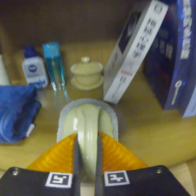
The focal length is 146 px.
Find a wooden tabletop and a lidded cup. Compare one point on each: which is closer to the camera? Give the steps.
Wooden tabletop: pixel (155, 130), depth ≈ 22.7 cm
Lidded cup: pixel (86, 73), depth ≈ 34.1 cm
Comparison: 22.7 < 34.1
Answer: wooden tabletop
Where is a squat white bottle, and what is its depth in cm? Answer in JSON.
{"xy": [34, 68], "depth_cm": 37.4}
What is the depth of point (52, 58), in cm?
34.1
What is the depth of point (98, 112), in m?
0.160
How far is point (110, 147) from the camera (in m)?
0.108
